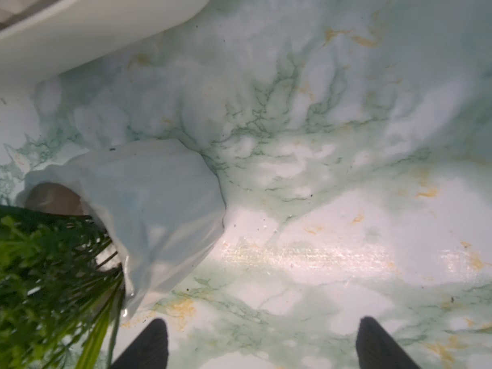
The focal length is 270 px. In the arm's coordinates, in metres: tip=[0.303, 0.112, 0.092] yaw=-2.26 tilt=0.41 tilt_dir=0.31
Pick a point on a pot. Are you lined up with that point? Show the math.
Pot: pixel (154, 211)
Where the gripper would land: (300, 233)
Gap right in the image ≈ -0.065 m
Gap up in the image ≈ 0.024 m
Image right, in the arm's axes = (cos(yaw), sin(yaw)) = (cos(-2.26), sin(-2.26)) = (-0.636, -0.772)
Image up, in the arm's axes = (-sin(yaw), cos(yaw)) = (0.772, -0.636)
Move = gap right × image right + gap up × image up = -0.065 × (-0.636, -0.772) + 0.024 × (0.772, -0.636) = (0.060, 0.035) m
Target = tip + move = (0.303, 0.112) + (0.060, 0.035) = (0.363, 0.147) m
Length of the move = √(0.060² + 0.035²) = 0.069 m
Lined up (within 0.02 m)? 0.069 ≥ 0.02, so no
